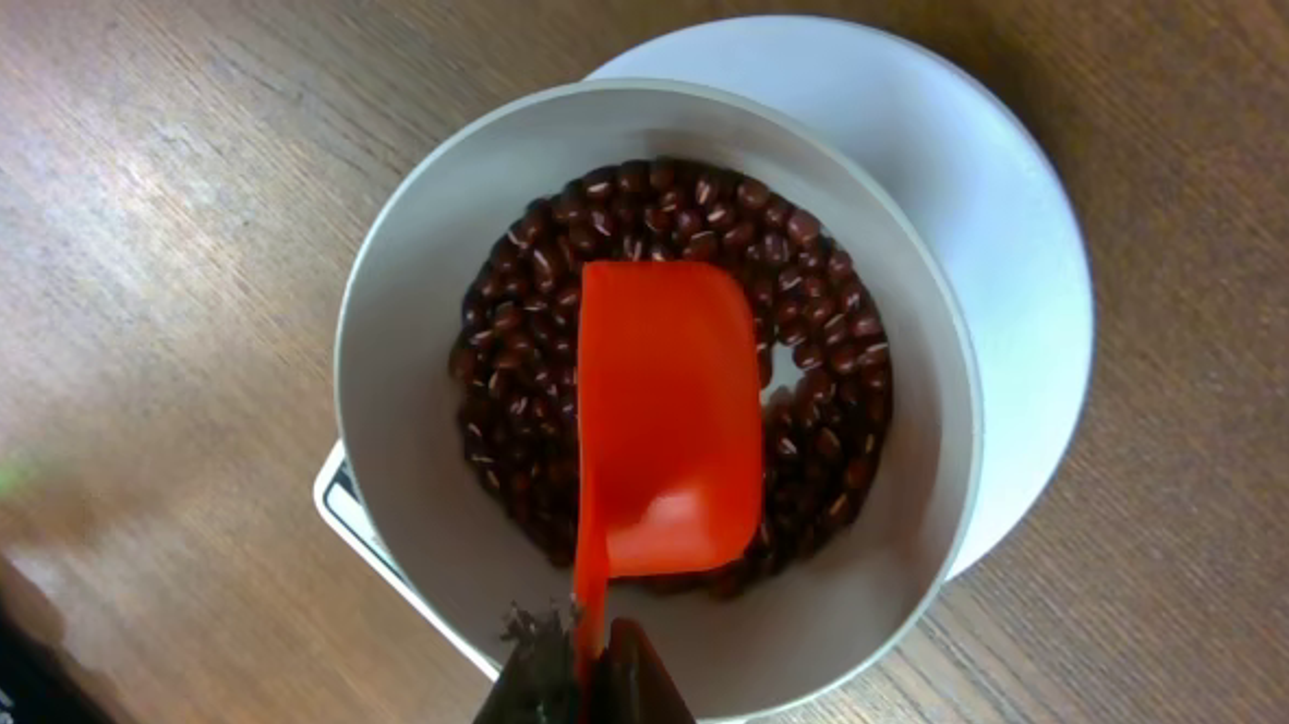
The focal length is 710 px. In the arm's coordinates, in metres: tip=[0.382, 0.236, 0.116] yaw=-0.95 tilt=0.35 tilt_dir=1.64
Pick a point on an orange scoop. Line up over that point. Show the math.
Orange scoop: pixel (666, 415)
Spot straight below the gripper: (634, 579)
Gap right in the image ≈ 0.003 m
Gap up in the image ≈ 0.027 m
Image right, in the arm's axes = (cos(yaw), sin(yaw)) = (cos(-0.95), sin(-0.95)) = (0.582, -0.813)
Image up, in the arm's axes = (-sin(yaw), cos(yaw)) = (0.813, 0.582)
Move = gap right × image right + gap up × image up = 0.003 × (0.582, -0.813) + 0.027 × (0.813, 0.582) = (0.024, 0.013) m
Goal = tip + move = (0.382, 0.236) + (0.024, 0.013) = (0.406, 0.249) m
Length of the move = √(0.024² + 0.013²) = 0.027 m
Lined up before moving (within 0.02 m)? 0.027 ≥ 0.02, so no
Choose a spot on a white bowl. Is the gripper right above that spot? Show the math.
White bowl: pixel (398, 306)
Spot straight below the gripper: (634, 579)
Gap right in the image ≈ -0.059 m
Gap up in the image ≈ 0.038 m
Image right, in the arm's axes = (cos(yaw), sin(yaw)) = (cos(-0.95), sin(-0.95)) = (0.582, -0.813)
Image up, in the arm's axes = (-sin(yaw), cos(yaw)) = (0.813, 0.582)
Move = gap right × image right + gap up × image up = -0.059 × (0.582, -0.813) + 0.038 × (0.813, 0.582) = (-0.003, 0.070) m
Goal = tip + move = (0.382, 0.236) + (-0.003, 0.070) = (0.379, 0.306) m
Length of the move = √((-0.003)² + 0.070²) = 0.070 m
Lined up (within 0.02 m)? 0.070 ≥ 0.02, so no
